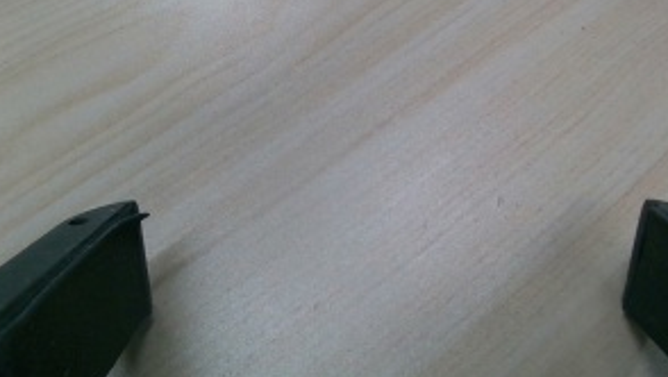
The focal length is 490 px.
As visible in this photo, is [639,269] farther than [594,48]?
No

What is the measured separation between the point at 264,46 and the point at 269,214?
0.048m

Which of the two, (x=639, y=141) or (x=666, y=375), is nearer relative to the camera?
(x=666, y=375)

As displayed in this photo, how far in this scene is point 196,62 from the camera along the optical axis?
0.414 feet

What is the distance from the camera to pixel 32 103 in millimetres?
121

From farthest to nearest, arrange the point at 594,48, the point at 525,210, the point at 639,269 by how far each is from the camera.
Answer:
the point at 594,48 → the point at 525,210 → the point at 639,269

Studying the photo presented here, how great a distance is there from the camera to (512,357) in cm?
9.5

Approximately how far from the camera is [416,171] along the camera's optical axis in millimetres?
112

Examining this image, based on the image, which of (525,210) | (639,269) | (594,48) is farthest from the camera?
(594,48)

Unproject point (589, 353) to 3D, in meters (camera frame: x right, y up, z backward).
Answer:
(0.050, -0.032, -0.095)

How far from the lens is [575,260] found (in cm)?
10.3

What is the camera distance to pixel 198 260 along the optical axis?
0.103m

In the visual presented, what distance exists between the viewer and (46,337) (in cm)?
6.2

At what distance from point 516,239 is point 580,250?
0.013 m

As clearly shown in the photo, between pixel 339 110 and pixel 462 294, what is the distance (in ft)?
0.169

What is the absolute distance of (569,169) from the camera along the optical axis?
113 mm

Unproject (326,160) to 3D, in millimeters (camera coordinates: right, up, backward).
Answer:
(-2, 7, -114)

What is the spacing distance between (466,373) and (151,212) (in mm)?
73

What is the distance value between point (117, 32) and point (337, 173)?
0.073 m

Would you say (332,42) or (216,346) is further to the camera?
(332,42)

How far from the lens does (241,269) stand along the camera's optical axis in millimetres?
102

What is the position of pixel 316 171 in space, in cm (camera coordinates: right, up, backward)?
(-0.4, 0.4, -11.2)
